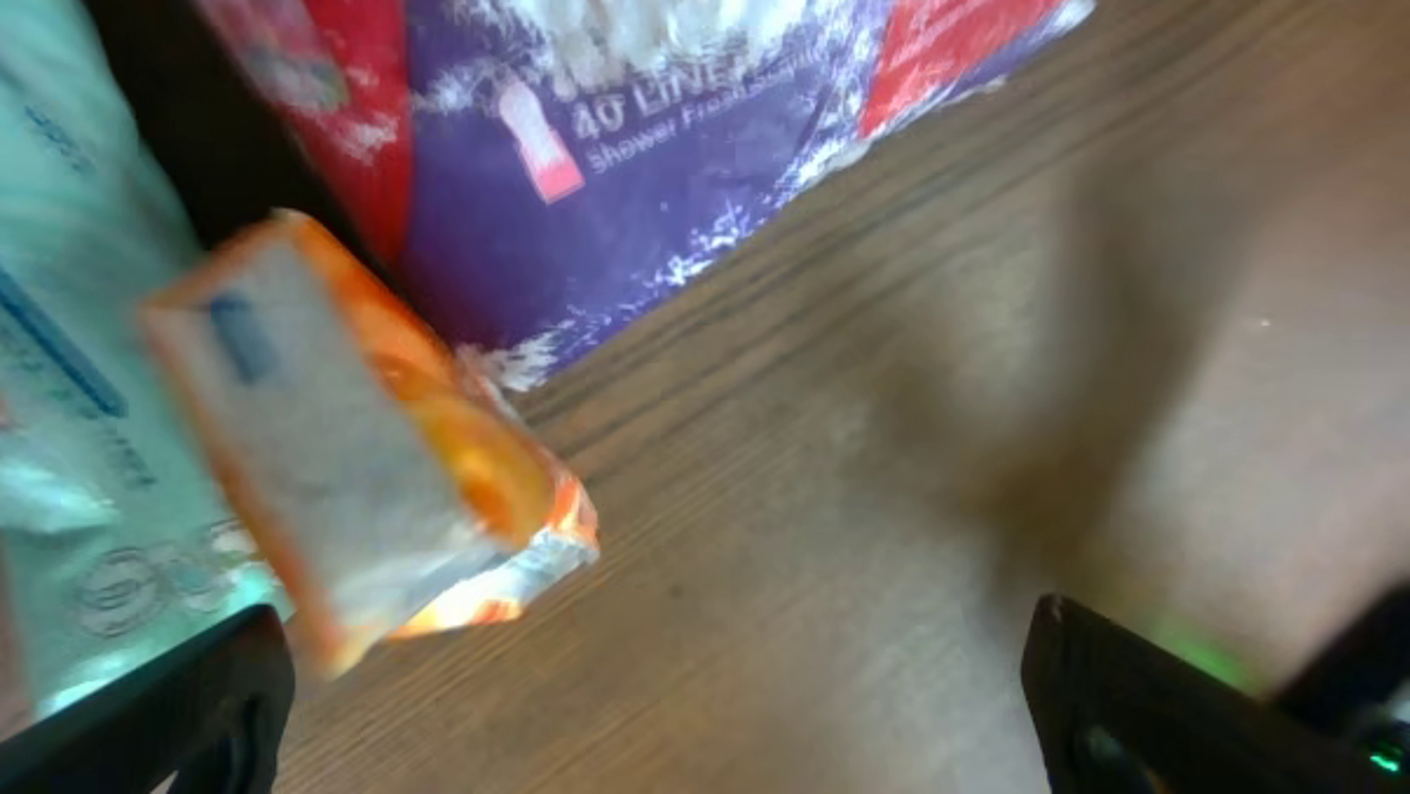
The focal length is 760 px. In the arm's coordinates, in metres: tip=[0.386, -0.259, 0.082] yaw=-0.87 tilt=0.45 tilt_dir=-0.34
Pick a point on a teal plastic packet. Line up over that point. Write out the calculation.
Teal plastic packet: at (55, 450)
Going straight down, the gripper lands at: (511, 436)
Error right in the picture ≈ -0.073 m
Error up in the picture ≈ 0.017 m
Picture right, in the arm's axes = (cos(yaw), sin(yaw)) = (cos(-0.87), sin(-0.87)) = (0.645, -0.764)
Picture up, in the arm's axes = (-sin(yaw), cos(yaw)) = (0.764, 0.645)
Move = error right * picture right + error up * picture up = -0.073 * (0.645, -0.764) + 0.017 * (0.764, 0.645) = (-0.034, 0.067) m
New position = tip + move = (0.386, -0.259) + (-0.034, 0.067) = (0.352, -0.192) m
Length of the move = sqrt((-0.034)^2 + 0.067^2) = 0.075 m
Lined up to begin with (within 0.02 m)? 0.075 >= 0.02, so no
